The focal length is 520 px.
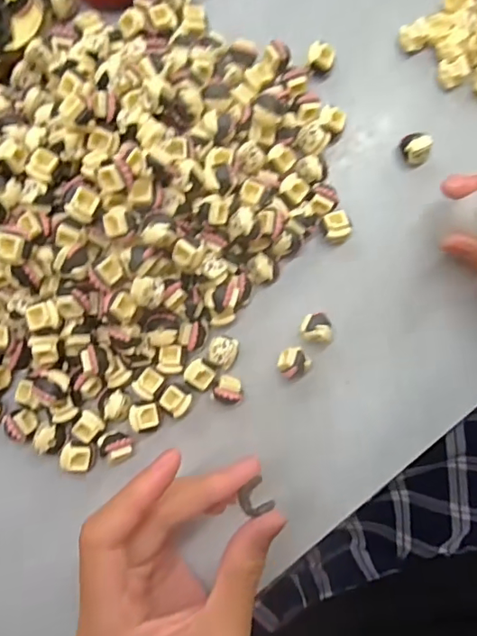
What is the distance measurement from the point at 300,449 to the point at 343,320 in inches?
2.88

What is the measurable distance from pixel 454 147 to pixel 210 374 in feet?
0.621

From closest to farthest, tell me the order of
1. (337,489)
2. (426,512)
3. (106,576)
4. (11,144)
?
1. (106,576)
2. (11,144)
3. (337,489)
4. (426,512)

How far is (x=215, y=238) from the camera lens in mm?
256

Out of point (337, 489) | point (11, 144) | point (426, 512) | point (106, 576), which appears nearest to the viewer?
point (106, 576)

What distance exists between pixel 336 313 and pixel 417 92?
138 mm

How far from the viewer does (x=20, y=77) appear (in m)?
0.272

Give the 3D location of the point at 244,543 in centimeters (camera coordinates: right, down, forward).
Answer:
(0.3, 8.9, 20.8)

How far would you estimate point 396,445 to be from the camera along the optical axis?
28.0 cm

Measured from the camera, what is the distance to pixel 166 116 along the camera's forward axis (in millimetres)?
261

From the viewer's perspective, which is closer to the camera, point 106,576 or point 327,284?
point 106,576

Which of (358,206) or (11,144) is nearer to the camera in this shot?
(11,144)

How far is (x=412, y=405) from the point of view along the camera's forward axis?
0.926 ft

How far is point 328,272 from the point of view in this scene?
0.285 m

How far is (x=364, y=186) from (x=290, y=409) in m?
0.132

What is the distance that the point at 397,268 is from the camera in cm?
28.6

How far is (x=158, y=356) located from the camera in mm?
268

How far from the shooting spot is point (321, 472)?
0.277m

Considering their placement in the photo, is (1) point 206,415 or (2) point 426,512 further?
(2) point 426,512

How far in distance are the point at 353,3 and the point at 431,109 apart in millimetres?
77

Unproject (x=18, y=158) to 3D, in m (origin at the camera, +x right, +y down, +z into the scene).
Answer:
(-0.104, -0.076, 0.244)

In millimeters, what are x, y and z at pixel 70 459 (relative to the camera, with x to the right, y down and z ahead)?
(-83, 70, 260)

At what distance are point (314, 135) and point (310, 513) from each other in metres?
0.199
